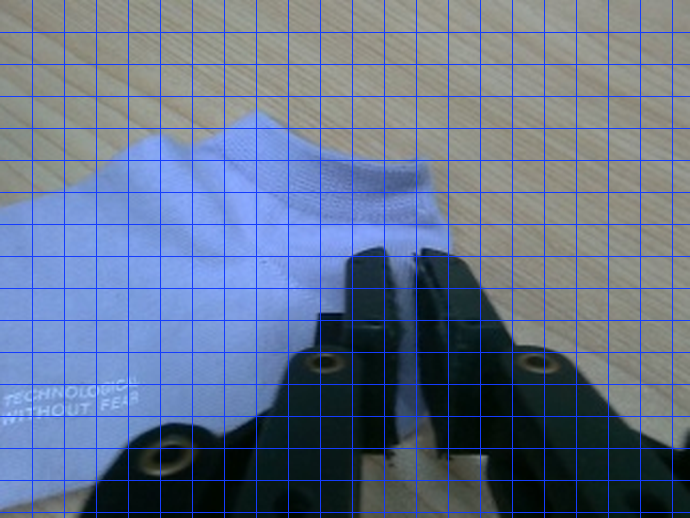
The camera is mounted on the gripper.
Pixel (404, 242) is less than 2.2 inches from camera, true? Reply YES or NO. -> NO
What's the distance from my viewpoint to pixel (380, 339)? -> 2.9 inches or so.
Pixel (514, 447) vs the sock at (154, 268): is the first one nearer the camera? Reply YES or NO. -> YES
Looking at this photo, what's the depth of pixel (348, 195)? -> It's 4.2 inches away.
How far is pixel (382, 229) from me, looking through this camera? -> 4.1 inches, roughly.
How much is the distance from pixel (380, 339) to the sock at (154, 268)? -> Somewhere around 2.2 inches.
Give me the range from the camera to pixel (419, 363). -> It's about 3.5 inches away.
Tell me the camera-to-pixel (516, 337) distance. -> 4.3 inches or so.
